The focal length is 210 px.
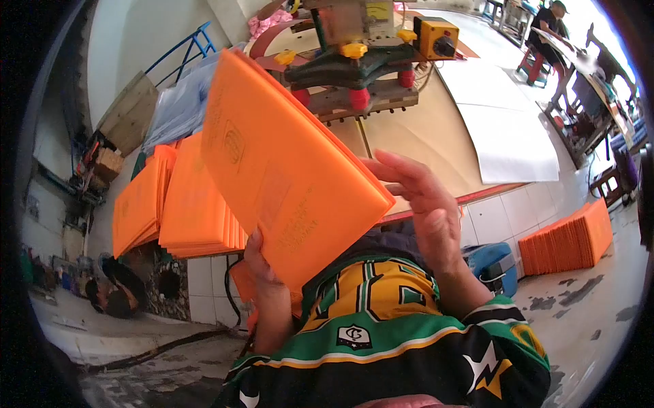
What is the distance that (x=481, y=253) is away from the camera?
605mm

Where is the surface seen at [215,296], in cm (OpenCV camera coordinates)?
(-88.3, 72.2, 124.2)

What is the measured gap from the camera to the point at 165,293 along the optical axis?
1.270 metres

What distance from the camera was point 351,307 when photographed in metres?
0.324

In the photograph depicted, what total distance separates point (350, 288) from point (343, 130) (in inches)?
13.65

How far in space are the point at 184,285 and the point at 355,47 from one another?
192.7cm

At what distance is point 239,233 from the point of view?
40.9 centimetres

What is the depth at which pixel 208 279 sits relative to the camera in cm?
130.2

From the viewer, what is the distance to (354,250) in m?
0.516

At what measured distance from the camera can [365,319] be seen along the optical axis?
284 mm

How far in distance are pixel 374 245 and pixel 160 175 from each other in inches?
25.76

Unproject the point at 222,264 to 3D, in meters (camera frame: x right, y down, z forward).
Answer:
(-0.801, 0.470, 1.293)

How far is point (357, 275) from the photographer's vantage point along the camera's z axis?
0.389m

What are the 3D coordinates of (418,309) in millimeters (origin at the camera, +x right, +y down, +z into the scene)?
(133, 177, 283)

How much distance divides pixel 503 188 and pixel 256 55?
2.742 ft

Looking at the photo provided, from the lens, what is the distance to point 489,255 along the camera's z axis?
0.584 metres
